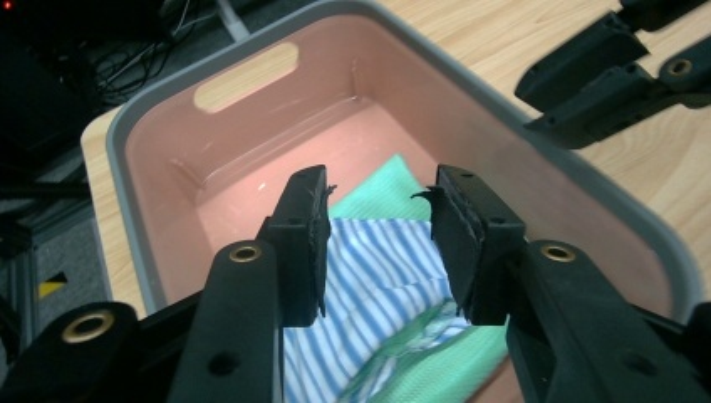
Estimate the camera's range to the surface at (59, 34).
1446 mm

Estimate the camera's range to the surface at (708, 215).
224 mm

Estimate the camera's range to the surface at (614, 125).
126 mm

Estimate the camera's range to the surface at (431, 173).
268 mm

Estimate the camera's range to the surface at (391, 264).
207 mm

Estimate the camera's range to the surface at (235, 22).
1518 mm

